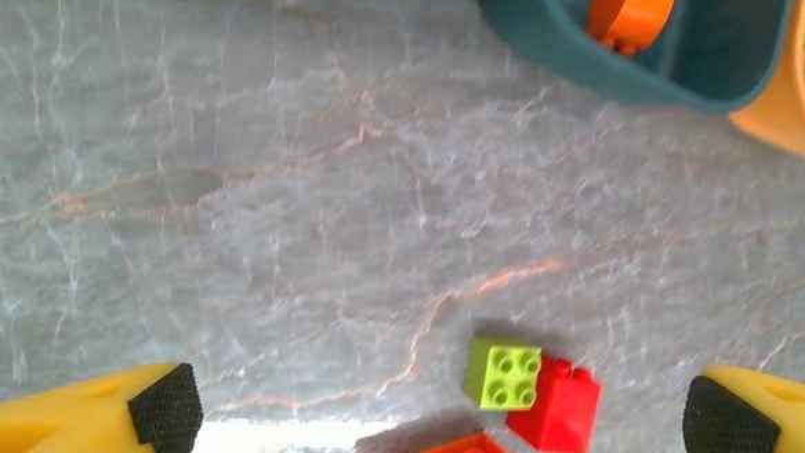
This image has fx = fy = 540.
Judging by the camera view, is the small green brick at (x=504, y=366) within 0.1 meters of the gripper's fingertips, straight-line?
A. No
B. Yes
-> A
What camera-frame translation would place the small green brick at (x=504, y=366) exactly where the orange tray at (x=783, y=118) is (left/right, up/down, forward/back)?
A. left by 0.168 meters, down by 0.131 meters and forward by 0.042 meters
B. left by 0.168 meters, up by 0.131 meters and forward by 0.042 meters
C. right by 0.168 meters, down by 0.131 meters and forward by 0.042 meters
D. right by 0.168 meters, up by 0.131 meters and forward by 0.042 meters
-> D
